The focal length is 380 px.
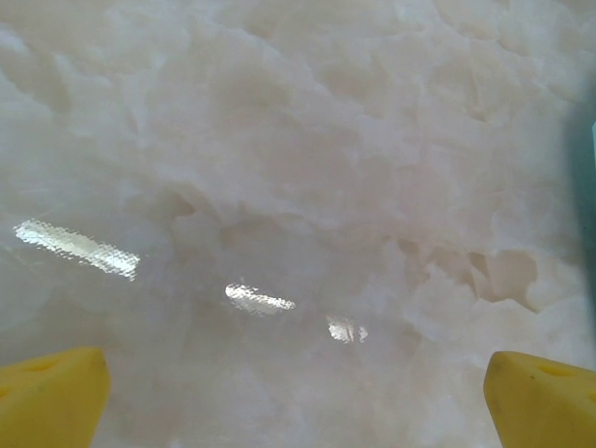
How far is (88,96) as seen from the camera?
0.136m

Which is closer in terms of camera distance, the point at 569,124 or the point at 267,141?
the point at 267,141

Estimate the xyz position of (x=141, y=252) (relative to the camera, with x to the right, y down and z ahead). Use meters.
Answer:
(-0.056, 0.010, 0.134)

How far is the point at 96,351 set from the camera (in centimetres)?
8.9

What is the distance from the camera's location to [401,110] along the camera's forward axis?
171mm

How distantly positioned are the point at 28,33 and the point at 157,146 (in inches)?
2.30

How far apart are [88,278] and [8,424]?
0.071 meters

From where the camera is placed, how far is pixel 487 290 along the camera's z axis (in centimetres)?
17.3

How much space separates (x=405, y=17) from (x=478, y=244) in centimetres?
11.1

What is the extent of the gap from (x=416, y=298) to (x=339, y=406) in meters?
0.055

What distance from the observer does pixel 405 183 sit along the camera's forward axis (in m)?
0.168

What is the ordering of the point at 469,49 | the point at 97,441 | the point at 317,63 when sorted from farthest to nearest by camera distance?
1. the point at 469,49
2. the point at 317,63
3. the point at 97,441

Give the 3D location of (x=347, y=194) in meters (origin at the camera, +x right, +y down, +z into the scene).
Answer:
(0.020, -0.012, 0.159)

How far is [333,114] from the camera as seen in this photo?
16.2 cm

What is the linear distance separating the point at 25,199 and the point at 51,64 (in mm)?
49

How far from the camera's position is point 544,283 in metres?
0.183

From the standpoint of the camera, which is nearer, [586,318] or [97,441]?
[97,441]

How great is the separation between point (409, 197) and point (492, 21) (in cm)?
10.7

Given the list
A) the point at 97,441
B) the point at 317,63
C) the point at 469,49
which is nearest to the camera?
the point at 97,441

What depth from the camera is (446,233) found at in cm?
17.0

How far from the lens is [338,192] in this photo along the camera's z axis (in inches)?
6.22

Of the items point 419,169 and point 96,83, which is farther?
point 419,169

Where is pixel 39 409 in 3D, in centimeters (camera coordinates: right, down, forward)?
(-4.9, 3.5, 7.0)
